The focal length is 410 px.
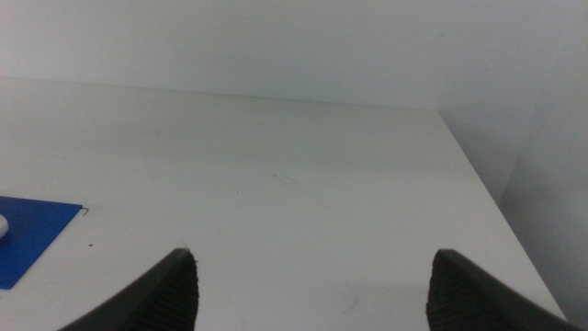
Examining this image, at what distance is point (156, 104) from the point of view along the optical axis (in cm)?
60.8

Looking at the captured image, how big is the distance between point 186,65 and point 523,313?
61.7 centimetres

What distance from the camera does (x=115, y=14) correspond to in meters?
0.597

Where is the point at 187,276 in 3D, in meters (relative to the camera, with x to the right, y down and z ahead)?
(-0.027, 0.029, 0.107)

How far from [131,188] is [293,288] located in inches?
8.04

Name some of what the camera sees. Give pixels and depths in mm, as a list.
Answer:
- mat (28, 233): 351 mm

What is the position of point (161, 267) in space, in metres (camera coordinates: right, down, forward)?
(-0.032, 0.025, 0.100)

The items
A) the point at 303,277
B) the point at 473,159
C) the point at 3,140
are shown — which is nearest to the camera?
the point at 303,277

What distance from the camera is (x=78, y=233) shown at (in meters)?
0.357

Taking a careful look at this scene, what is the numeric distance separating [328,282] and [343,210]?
101 millimetres

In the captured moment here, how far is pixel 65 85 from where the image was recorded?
0.642m

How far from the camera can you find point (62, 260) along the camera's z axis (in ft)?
1.077

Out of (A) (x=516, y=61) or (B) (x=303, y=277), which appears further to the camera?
(A) (x=516, y=61)

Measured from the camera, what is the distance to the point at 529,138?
0.662m

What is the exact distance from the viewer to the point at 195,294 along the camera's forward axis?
4.50 inches

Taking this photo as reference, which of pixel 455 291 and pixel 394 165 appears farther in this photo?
pixel 394 165

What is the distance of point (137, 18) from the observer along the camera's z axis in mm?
599

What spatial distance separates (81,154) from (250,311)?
29.6 centimetres
